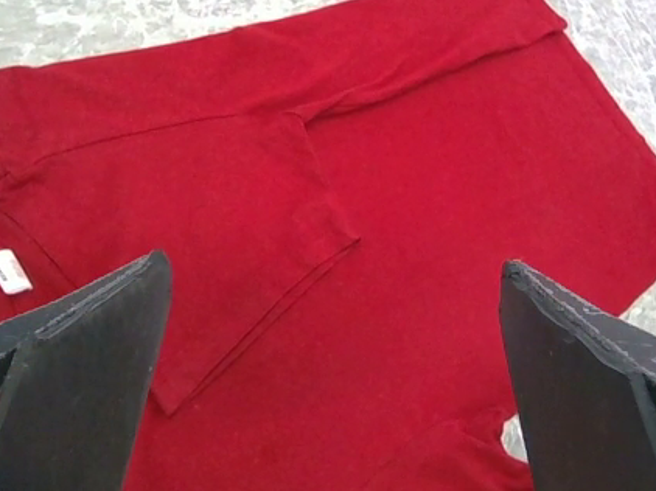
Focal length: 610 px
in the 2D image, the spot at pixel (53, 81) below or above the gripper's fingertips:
above
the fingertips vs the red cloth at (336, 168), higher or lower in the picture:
lower
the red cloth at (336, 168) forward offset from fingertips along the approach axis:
24.6 cm
